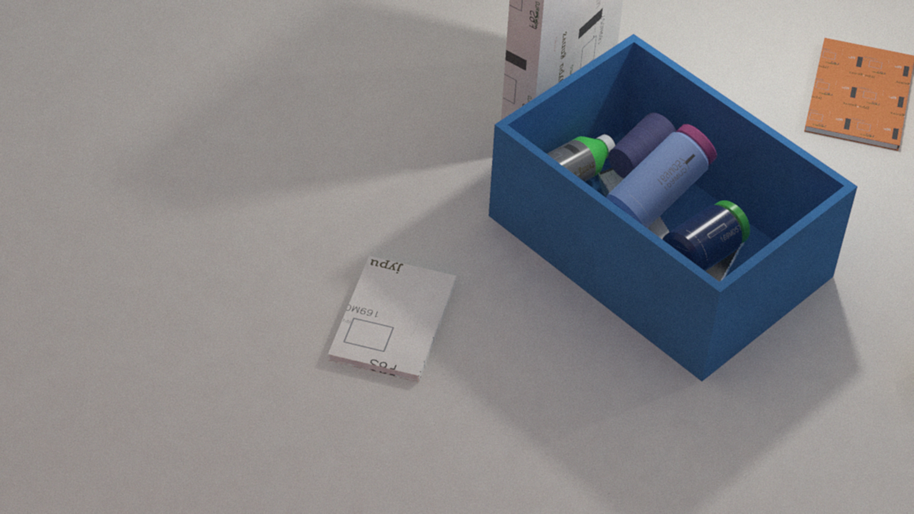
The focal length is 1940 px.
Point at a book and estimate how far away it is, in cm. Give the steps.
Pixel: (393, 318)
Edges: (350, 302), (436, 334)
Apparent size = √((436 − 350)² + (334 − 302)²) = 92 px
Actual size ≈ 12.0 cm
Depth = focal length × actual size ÷ apparent size = 1940 × 12.0 ÷ 92 = 253.0 cm
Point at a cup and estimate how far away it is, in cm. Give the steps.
Pixel: (639, 143)
Edges: (612, 167), (666, 118)
Apparent size = √((666 − 612)² + (167 − 118)²) = 73 px
Actual size ≈ 9.6 cm
Depth = focal length × actual size ÷ apparent size = 1940 × 9.6 ÷ 73 = 255.1 cm
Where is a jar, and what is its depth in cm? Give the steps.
Pixel: (710, 234)
Edges: (695, 214), (724, 258)
Apparent size = √((724 − 695)² + (258 − 214)²) = 53 px
Actual size ≈ 6.4 cm
Depth = focal length × actual size ÷ apparent size = 1940 × 6.4 ÷ 53 = 234.3 cm
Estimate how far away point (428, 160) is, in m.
2.661
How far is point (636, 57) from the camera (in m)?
2.596
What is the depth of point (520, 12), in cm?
252.2
